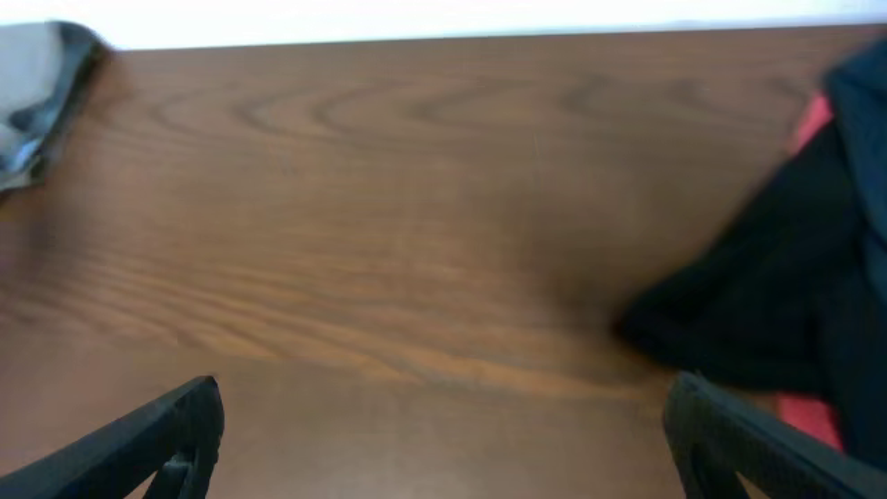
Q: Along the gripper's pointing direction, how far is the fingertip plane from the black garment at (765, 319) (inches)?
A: approximately 6.3 inches
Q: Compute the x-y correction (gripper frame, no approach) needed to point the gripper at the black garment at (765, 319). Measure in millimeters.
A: right by 198 millimeters and down by 82 millimeters
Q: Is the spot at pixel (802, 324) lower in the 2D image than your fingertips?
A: no
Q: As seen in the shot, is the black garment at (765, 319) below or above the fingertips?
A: above
